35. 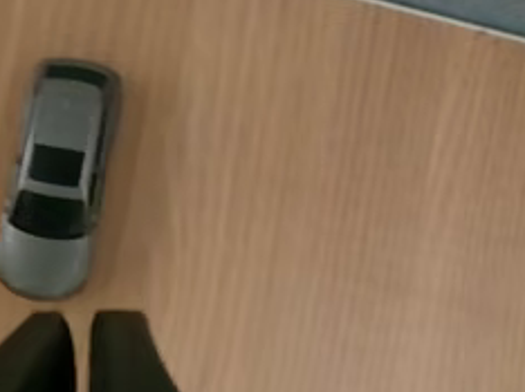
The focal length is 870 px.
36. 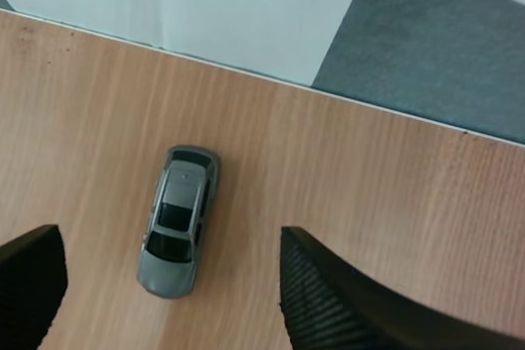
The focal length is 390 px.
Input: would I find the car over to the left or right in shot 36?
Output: left
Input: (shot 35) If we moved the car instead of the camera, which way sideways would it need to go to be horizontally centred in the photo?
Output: right
